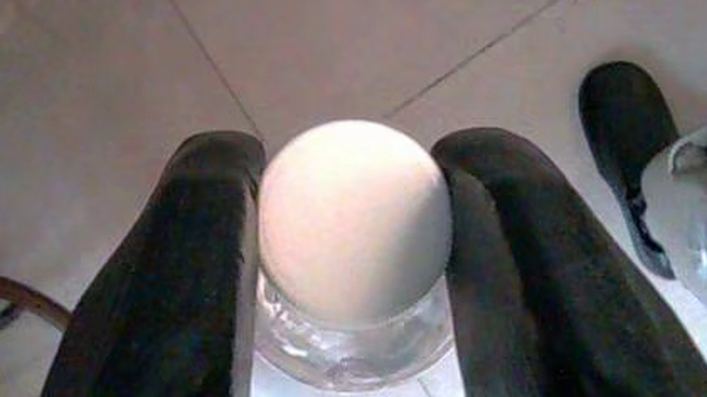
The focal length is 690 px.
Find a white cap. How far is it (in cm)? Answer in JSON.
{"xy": [354, 199], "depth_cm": 8.6}
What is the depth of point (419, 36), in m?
0.656
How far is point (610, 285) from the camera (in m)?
0.063
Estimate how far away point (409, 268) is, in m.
0.084
